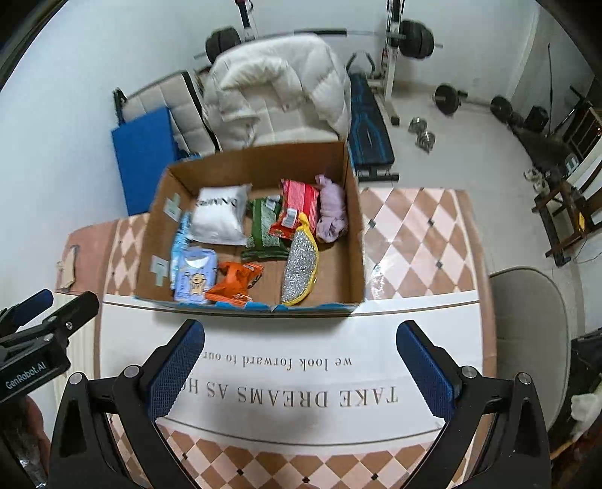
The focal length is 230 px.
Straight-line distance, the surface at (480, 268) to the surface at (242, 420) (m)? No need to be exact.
0.50
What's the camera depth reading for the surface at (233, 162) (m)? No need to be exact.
0.37
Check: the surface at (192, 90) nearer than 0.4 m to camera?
no
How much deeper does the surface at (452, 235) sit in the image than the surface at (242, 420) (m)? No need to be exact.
0.06
